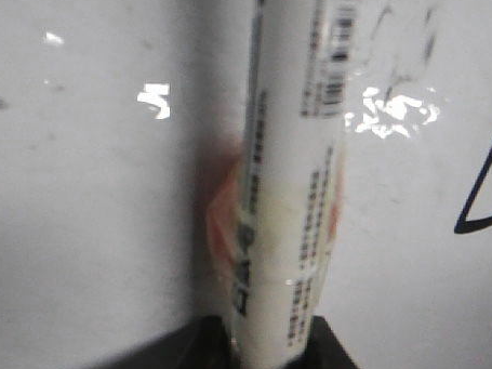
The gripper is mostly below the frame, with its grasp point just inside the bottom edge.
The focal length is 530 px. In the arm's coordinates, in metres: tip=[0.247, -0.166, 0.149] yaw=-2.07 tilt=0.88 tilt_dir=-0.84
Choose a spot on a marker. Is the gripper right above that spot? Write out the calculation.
Marker: pixel (290, 214)
Where the gripper would land: (262, 356)
Error right in the image ~ -0.012 m, after correcting for the viewing angle (in raw pixels, the point is right of the landing spot)
Error up in the image ~ 0.016 m
Image right, in the arm's axes = (cos(yaw), sin(yaw)) = (cos(-2.07), sin(-2.07)) = (-0.479, -0.878)
Image up, in the arm's axes = (-sin(yaw), cos(yaw)) = (0.878, -0.479)
Move = error right * image right + error up * image up = -0.012 * (-0.479, -0.878) + 0.016 * (0.878, -0.479) = (0.020, 0.003) m
Target = tip + move = (0.247, -0.166) + (0.020, 0.003) = (0.267, -0.163) m
Distance to move = sqrt(0.020**2 + 0.003**2) = 0.02022 m
Lined up (within 0.02 m)? 0.02022 >= 0.02, so no
